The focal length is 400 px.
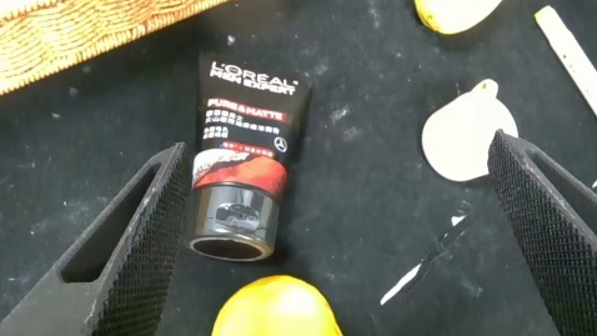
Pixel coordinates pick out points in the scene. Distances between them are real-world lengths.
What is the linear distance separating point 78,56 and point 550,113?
0.357m

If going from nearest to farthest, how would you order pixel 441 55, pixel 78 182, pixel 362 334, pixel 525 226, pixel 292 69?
pixel 525 226 → pixel 78 182 → pixel 362 334 → pixel 292 69 → pixel 441 55

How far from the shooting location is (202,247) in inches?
8.45

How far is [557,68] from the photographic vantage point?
349 mm

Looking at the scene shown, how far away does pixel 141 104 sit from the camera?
0.815ft

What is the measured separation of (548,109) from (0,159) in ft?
1.297

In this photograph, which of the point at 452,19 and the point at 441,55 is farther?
the point at 441,55

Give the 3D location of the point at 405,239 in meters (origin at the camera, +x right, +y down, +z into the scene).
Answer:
(0.073, 0.049, 0.275)

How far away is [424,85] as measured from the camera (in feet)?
1.006

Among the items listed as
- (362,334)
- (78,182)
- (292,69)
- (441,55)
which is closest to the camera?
(78,182)

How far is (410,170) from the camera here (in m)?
0.287

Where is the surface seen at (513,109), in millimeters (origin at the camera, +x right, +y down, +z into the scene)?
(177, -48, 325)

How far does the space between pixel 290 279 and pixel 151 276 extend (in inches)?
5.33

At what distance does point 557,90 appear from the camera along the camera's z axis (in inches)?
13.51

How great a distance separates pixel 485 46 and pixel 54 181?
0.329 m

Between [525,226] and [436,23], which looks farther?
[436,23]

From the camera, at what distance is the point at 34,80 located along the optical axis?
9.27 inches

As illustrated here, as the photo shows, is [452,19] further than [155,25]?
Yes

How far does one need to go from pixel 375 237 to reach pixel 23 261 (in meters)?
0.204

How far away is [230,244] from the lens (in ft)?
0.684

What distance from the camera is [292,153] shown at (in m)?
0.267

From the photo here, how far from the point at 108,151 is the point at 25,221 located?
56 mm

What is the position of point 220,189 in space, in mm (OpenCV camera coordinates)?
(-39, 11, 206)
